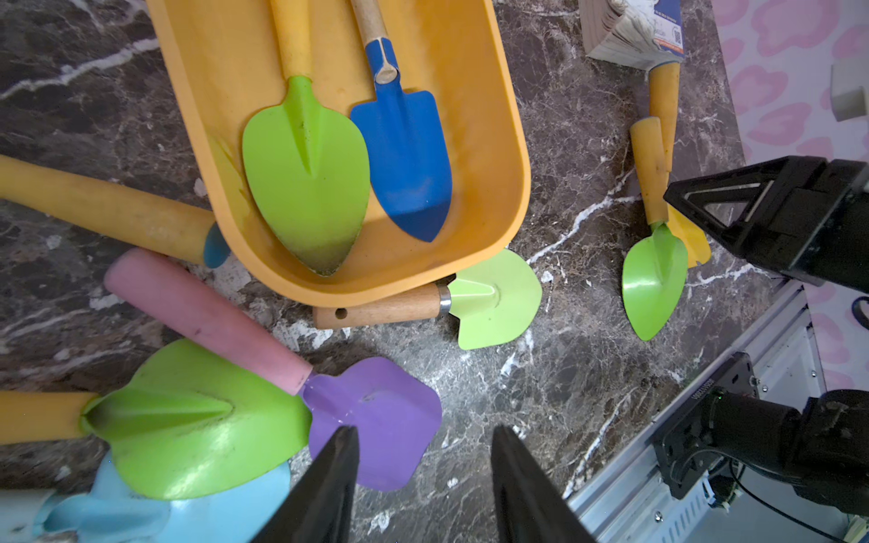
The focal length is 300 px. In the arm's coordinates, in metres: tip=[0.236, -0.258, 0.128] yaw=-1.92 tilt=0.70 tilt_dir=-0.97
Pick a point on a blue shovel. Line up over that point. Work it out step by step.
Blue shovel: at (396, 121)
Spot straight below the gripper: (356, 376)
Gap right in the picture ≈ 0.027 m
Gap up in the picture ≈ 0.154 m
Picture right, in the arm's axes = (cos(yaw), sin(yaw)) = (cos(-1.92), sin(-1.92)) = (-0.342, -0.940)
Picture up, in the arm's axes = (-sin(yaw), cos(yaw)) = (0.940, -0.342)
Move = gap right × picture right + gap up × picture up = 0.027 × (-0.342, -0.940) + 0.154 × (0.940, -0.342) = (0.136, -0.078) m
Goal = tip + move = (0.236, -0.258) + (0.136, -0.078) = (0.372, -0.336) m
Distance to move = √(0.136² + (-0.078)²) = 0.157 m
Lined up before the move (within 0.02 m)? 0.157 ≥ 0.02, so no
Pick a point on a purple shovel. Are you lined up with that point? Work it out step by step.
Purple shovel: at (372, 398)
Spot straight below the gripper: (356, 376)
Gap right in the picture ≈ 0.010 m
Gap up in the picture ≈ -0.012 m
Picture right, in the arm's axes = (cos(yaw), sin(yaw)) = (cos(-1.92), sin(-1.92)) = (-0.342, -0.940)
Picture up, in the arm's axes = (-sin(yaw), cos(yaw)) = (0.940, -0.342)
Move = gap right × picture right + gap up × picture up = 0.010 × (-0.342, -0.940) + (-0.012) × (0.940, -0.342) = (-0.015, -0.005) m
Goal = tip + move = (0.236, -0.258) + (-0.015, -0.005) = (0.221, -0.263) m
Distance to move = √((-0.015)² + (-0.005)²) = 0.016 m
Lined up (within 0.02 m)? 0.016 < 0.02, so yes
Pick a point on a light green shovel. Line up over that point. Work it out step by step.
Light green shovel: at (493, 295)
Spot straight below the gripper: (356, 376)
Gap right in the picture ≈ 0.104 m
Gap up in the picture ≈ 0.044 m
Picture right, in the arm's axes = (cos(yaw), sin(yaw)) = (cos(-1.92), sin(-1.92)) = (-0.342, -0.940)
Picture up, in the arm's axes = (-sin(yaw), cos(yaw)) = (0.940, -0.342)
Move = gap right × picture right + gap up × picture up = 0.104 × (-0.342, -0.940) + 0.044 × (0.940, -0.342) = (0.006, -0.113) m
Goal = tip + move = (0.236, -0.258) + (0.006, -0.113) = (0.242, -0.371) m
Distance to move = √(0.006² + (-0.113)²) = 0.113 m
Lined up before the move (within 0.02 m)? 0.113 ≥ 0.02, so no
